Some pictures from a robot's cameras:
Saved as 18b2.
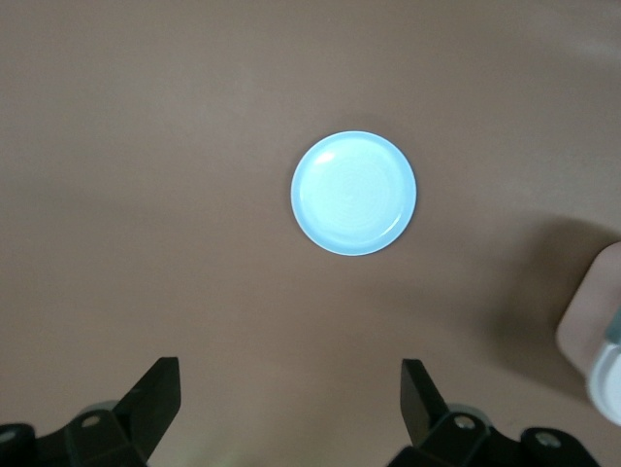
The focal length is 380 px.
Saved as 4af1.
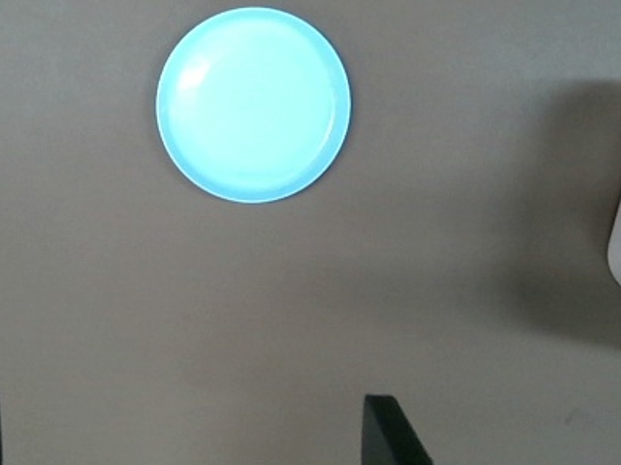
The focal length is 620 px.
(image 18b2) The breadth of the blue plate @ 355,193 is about 18.9 cm.
